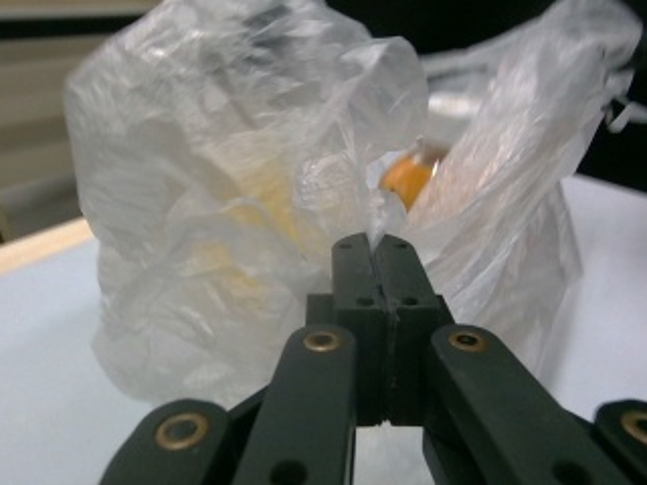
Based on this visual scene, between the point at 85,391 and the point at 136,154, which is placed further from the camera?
the point at 85,391

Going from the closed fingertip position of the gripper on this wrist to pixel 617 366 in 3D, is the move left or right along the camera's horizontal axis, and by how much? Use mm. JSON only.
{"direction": "right", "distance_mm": 186}

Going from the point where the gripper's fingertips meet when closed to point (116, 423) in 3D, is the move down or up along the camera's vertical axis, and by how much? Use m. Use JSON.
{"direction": "down", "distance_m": 0.090}

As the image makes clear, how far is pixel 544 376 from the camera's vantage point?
0.278 m

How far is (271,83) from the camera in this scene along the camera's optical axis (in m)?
0.148

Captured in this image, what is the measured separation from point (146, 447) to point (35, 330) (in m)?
0.284

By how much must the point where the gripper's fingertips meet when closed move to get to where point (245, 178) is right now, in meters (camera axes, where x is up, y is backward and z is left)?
(0.027, -0.032, 0.037)

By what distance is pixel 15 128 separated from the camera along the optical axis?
4.278ft

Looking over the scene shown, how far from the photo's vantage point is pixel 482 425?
0.178ft

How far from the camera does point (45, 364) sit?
0.260 m

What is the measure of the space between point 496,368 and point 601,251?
41.6 centimetres

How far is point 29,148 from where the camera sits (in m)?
1.359

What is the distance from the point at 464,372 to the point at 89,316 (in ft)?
0.963

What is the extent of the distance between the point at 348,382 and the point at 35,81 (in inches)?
62.80

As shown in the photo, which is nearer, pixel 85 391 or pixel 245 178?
pixel 245 178

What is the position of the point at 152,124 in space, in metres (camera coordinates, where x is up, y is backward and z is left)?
(0.040, -0.147, 0.057)

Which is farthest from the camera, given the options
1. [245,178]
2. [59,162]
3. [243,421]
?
[59,162]

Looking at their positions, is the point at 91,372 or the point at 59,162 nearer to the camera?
the point at 91,372

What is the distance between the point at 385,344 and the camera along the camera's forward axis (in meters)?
0.081

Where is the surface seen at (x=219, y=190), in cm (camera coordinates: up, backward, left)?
(1.7, -14.8, 3.5)

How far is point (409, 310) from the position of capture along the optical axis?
0.263ft

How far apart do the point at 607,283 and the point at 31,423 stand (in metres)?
0.421

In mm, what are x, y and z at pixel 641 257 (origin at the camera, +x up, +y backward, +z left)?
(-14, -404, -297)

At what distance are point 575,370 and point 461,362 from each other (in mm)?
269

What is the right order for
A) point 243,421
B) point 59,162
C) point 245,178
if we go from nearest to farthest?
point 243,421
point 245,178
point 59,162

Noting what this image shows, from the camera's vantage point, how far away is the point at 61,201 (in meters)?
1.665

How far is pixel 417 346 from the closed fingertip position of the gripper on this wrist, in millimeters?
35
